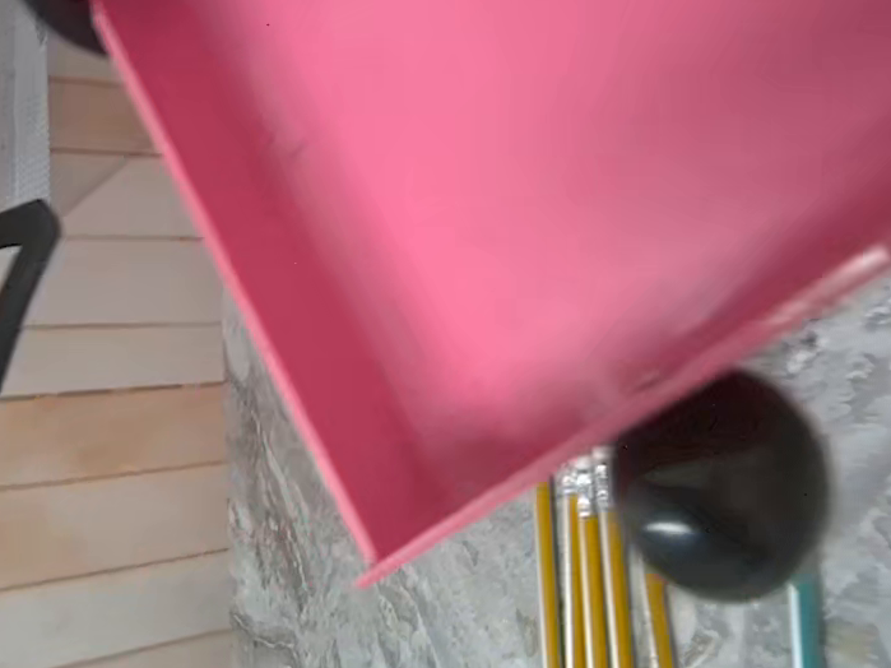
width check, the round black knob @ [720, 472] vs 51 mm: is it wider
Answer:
nope
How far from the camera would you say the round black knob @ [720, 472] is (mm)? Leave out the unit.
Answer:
112
